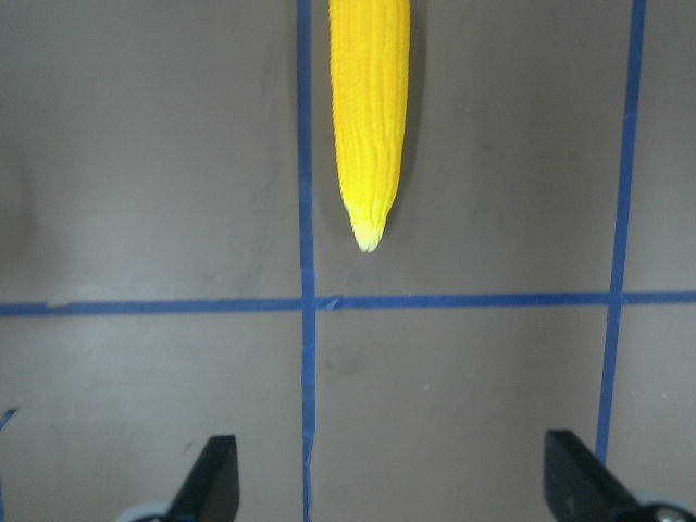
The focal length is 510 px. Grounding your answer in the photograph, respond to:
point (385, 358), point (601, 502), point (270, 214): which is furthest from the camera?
point (385, 358)

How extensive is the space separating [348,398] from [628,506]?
0.966ft

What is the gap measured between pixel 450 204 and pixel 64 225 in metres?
0.277

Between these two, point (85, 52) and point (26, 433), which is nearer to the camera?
point (85, 52)

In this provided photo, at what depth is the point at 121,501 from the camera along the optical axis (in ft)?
1.304

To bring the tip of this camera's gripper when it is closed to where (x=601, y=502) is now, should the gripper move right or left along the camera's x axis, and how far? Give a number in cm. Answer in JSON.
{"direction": "right", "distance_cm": 4.4}

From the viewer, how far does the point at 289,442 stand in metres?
0.396

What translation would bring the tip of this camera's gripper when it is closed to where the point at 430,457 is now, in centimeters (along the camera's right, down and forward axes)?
(5.2, 9.8, 24.5)

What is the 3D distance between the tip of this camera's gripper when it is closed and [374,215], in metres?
0.196

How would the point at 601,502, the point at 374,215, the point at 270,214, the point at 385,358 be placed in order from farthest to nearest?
the point at 385,358 > the point at 270,214 > the point at 374,215 > the point at 601,502

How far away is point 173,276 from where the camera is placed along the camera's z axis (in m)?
0.368

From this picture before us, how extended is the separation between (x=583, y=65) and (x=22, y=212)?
1.345 ft

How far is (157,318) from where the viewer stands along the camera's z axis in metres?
0.373

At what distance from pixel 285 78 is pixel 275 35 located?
0.095 feet

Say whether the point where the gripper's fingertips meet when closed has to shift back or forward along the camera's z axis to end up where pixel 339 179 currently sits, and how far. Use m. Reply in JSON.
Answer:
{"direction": "forward", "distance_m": 0.177}

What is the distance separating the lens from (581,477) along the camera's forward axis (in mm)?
122

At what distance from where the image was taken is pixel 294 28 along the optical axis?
1.125ft

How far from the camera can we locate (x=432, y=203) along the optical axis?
1.211ft

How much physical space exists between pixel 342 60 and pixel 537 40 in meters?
0.144

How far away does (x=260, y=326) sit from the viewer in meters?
0.378

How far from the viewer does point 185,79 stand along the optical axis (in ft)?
1.130

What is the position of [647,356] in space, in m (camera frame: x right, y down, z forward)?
(0.237, 0.074, 0.400)

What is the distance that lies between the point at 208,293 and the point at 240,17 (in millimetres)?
193

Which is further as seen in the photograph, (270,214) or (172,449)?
(172,449)

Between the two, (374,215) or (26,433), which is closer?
(374,215)

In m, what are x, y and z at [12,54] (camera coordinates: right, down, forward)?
(-0.226, -0.140, 0.336)

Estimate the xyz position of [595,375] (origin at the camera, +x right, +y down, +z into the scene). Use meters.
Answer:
(0.195, 0.090, 0.400)
